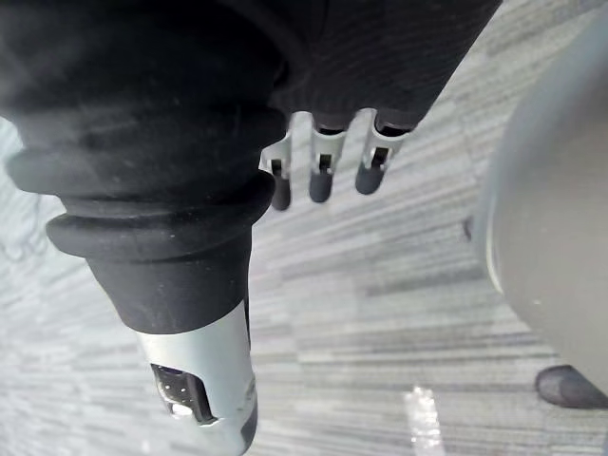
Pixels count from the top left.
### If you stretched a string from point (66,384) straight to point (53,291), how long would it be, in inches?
about 17.4 in

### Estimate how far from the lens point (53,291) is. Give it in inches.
about 55.0 in

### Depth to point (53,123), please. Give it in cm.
about 4.4 cm

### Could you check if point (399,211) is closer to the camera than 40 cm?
no

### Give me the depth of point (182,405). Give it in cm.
about 7.5 cm

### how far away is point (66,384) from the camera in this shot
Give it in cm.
about 131.6 cm

